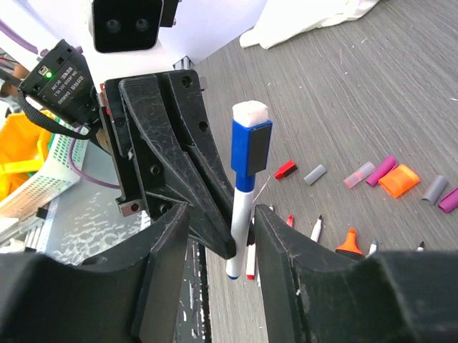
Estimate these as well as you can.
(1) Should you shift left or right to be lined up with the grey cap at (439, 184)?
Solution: right
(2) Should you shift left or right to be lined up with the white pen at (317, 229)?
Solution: right
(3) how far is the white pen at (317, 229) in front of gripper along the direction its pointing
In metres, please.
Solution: 0.085 m
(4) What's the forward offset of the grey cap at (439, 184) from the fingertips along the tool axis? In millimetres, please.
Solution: 95 mm
